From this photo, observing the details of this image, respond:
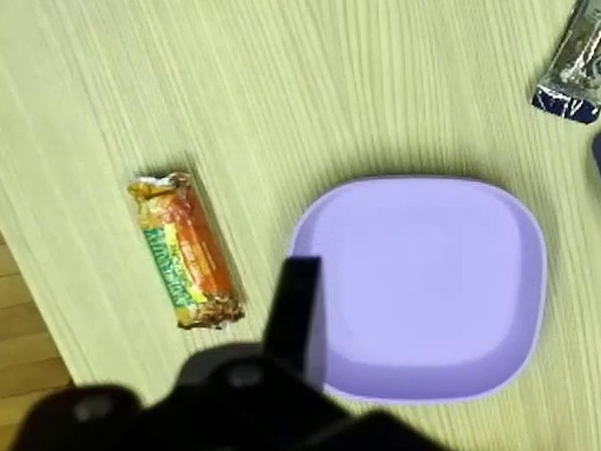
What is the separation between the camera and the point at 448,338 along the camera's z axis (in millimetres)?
658

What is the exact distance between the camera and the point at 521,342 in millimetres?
634

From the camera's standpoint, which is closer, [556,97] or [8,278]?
[556,97]

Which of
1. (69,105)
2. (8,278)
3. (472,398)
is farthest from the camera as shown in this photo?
(8,278)

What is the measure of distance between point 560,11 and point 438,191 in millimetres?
149

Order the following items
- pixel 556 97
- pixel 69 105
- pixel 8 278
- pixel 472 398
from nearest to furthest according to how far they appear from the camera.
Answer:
pixel 556 97 < pixel 69 105 < pixel 472 398 < pixel 8 278

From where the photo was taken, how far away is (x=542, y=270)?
59.4cm

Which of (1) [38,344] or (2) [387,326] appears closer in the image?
(2) [387,326]

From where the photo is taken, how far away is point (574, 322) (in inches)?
25.41

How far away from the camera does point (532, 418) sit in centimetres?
68.7

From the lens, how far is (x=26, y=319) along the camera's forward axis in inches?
60.98

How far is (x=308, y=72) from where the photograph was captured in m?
0.577

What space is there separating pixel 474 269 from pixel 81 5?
0.327 meters

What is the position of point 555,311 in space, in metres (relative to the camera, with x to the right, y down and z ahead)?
(0.195, 0.066, 0.642)

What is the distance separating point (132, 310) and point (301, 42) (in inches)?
9.67

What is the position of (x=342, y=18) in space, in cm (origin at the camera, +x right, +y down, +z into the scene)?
(2.8, -13.6, 55.9)

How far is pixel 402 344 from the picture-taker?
0.664 meters

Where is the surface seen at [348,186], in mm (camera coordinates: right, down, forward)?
(34, -27, 590)

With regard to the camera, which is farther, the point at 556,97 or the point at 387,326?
the point at 387,326

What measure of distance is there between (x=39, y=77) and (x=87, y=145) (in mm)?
55

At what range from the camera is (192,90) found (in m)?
0.589

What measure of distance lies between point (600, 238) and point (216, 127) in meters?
0.288

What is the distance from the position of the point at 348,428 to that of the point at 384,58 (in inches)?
19.39
